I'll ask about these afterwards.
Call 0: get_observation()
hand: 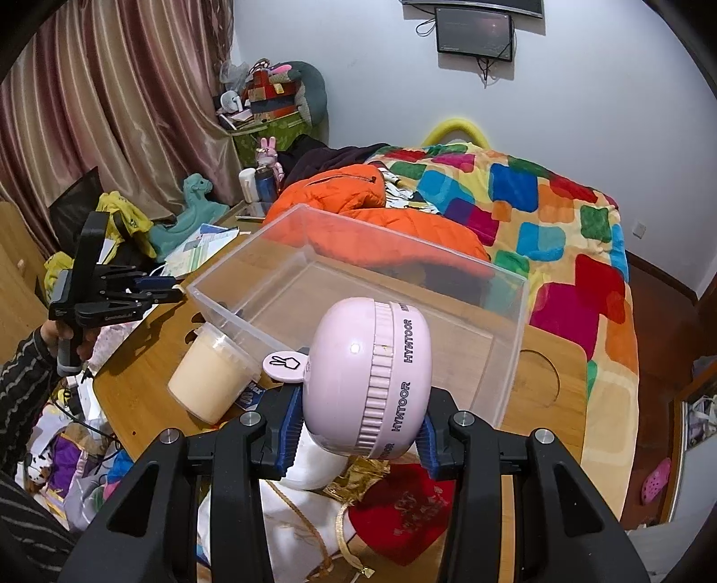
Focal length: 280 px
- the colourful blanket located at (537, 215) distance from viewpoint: 57.1 cm
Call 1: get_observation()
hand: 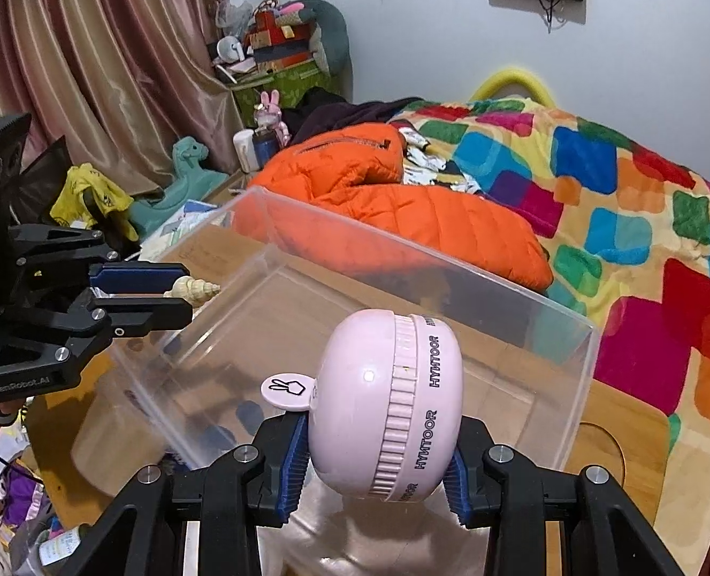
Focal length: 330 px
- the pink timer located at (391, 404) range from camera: 7.6 cm
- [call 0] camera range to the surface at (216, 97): 142.7 cm
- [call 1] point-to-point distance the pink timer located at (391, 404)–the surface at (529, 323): 12.3 cm
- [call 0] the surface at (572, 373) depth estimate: 22.2 cm
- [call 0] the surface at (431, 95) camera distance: 123.5 cm
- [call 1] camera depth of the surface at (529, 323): 16.3 cm
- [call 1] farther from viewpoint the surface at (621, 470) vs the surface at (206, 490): The surface at (621, 470)
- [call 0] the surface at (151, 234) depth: 132.6 cm
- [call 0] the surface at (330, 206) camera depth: 44.3 cm
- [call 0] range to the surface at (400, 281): 29.9 cm
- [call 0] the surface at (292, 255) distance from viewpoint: 32.7 cm
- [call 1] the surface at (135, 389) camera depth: 13.6 cm
